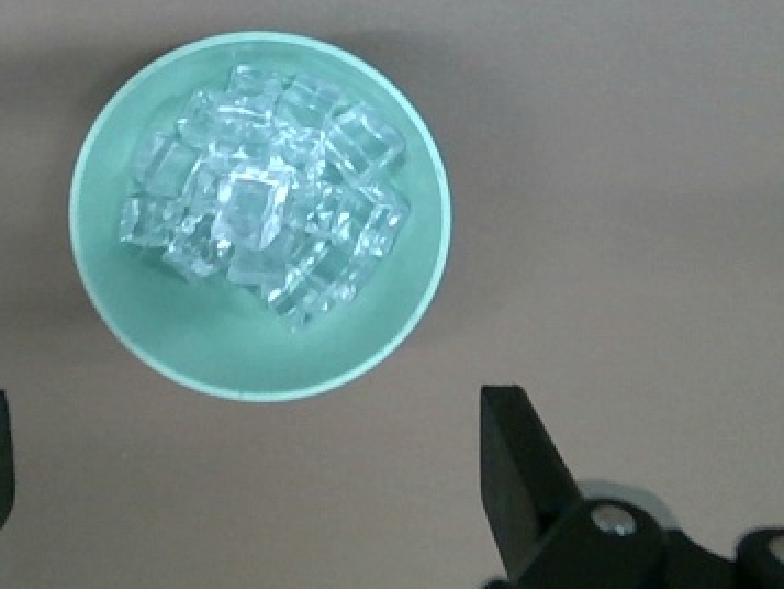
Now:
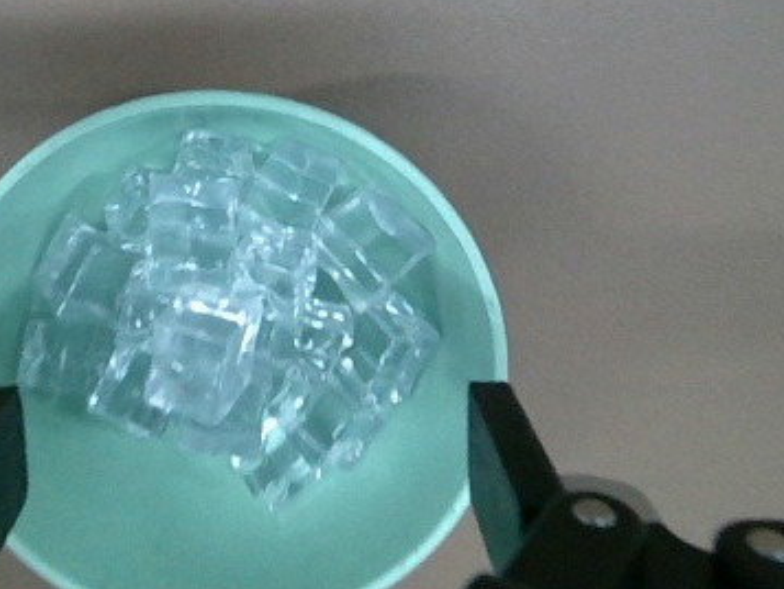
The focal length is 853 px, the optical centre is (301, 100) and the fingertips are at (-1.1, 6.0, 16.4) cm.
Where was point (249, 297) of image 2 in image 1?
[280, 174]
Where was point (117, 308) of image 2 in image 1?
[188, 186]
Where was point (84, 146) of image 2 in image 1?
[164, 75]
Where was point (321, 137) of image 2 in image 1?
[330, 69]
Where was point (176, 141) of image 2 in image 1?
[228, 73]
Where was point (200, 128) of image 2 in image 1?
[245, 64]
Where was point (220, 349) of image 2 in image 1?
[262, 200]
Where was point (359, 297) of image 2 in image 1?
[354, 179]
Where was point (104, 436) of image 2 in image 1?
[176, 282]
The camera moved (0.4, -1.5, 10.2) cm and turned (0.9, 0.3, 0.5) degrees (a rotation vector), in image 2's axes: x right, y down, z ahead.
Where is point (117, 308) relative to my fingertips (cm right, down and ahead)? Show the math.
In image 1: (188, 186)
Lens distortion: small
With the camera's turn undone = (188, 186) rotated by (-0.9, -0.3, -0.5) degrees = (184, 201)
Disparity in y = 201 − 308 = -107 px
Pixels from centre = 201 − 100 = 101 px
Depth = (focal length × move down − pixels from centre × move ahead) ÷ disparity = (853 × (-1.5) − 101 × 10.2) ÷ (-107) = (-1279.5 − 1030.2) ÷ (-107) = -2309.7 ÷ (-107) = 21.6 cm
Right of the camera = (x − centre x) × depth ÷ focal length = (117 − 301) × 21.6 ÷ 853 = -4.7 cm
Down from the camera = (y − centre y) × depth ÷ focal length = (308 − 100) × 21.6 ÷ 853 = 5.3 cm
Offset = (right, down, depth) − fingertips = (-4.7, 5.3, 21.6) − (-1.1, 6.0, 16.4) = (-3.6, -0.7, 5.2) cm
If I closed now, would that point be between the fingertips? no
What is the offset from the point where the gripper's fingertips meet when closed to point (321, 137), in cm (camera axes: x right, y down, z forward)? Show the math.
In image 1: (330, 69)
Lens distortion: small
With the camera's turn undone = (330, 69) rotated by (-0.9, -0.3, -0.5) degrees = (325, 82)
Disparity in y = 82 − 137 = -55 px
Pixels from centre = 82 − 100 = -18 px
Depth = (focal length × move down − pixels from centre × move ahead) ÷ disparity = (853 × (-1.5) − (-18) × 10.2) ÷ (-55) = (-1279.5 − (-183.6)) ÷ (-55) = -1095.9 ÷ (-55) = 19.9 cm
Right of the camera = (x − centre x) × depth ÷ focal length = (321 − 301) × 19.9 ÷ 853 = 0.5 cm
Down from the camera = (y − centre y) × depth ÷ focal length = (137 − 100) × 19.9 ÷ 853 = 0.9 cm
Offset = (right, down, depth) − fingertips = (0.5, 0.9, 19.9) − (-1.1, 6.0, 16.4) = (1.6, -5.1, 3.5) cm
If I closed now, would that point be between the fingertips? no
